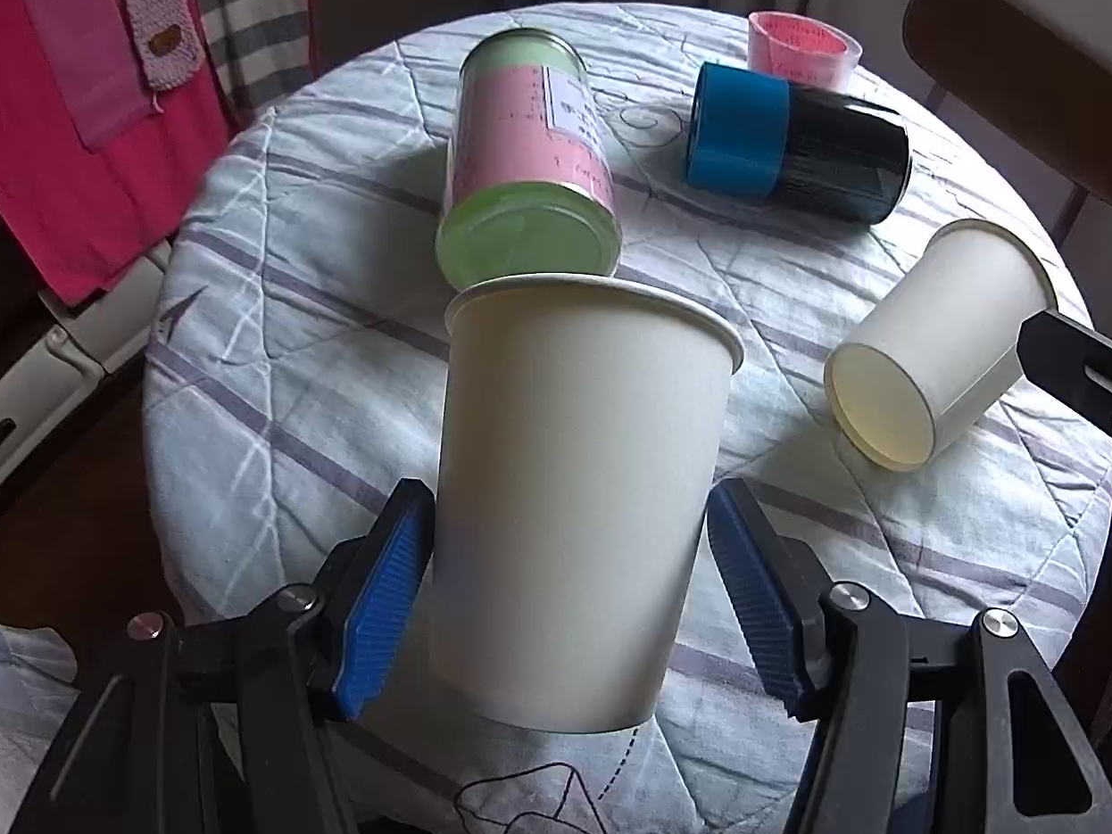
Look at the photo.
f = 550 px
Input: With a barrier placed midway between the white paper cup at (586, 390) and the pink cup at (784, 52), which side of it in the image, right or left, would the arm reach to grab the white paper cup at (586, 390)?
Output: left
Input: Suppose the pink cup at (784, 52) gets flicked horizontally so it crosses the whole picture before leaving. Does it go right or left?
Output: left
